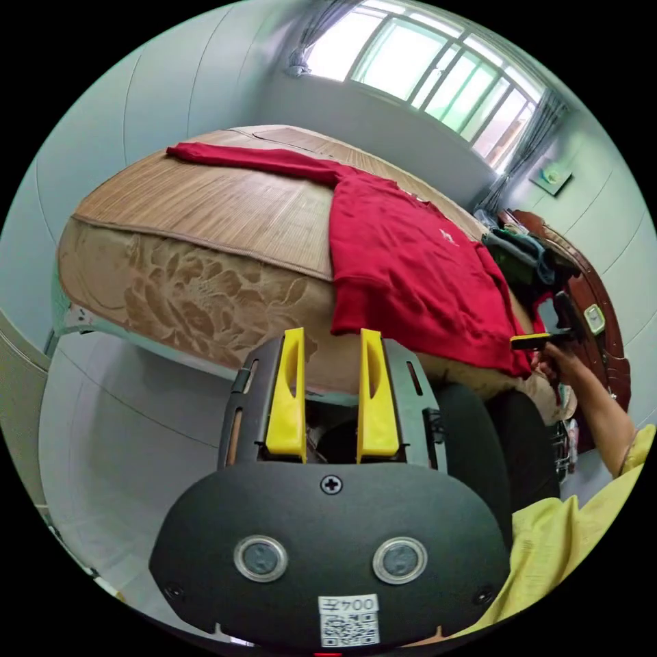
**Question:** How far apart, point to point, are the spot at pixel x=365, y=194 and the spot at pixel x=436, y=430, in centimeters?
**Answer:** approx 51.8 centimeters

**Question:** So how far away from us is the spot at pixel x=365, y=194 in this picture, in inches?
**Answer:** Approximately 16.0 inches.

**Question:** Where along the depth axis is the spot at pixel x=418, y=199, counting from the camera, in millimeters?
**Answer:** I'd say 658 millimeters.

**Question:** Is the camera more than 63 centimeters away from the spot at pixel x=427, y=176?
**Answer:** Yes.

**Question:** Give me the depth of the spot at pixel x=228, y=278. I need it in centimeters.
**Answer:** Looks like 20.1 centimeters.

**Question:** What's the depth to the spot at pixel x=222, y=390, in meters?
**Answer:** It's about 0.574 meters away.

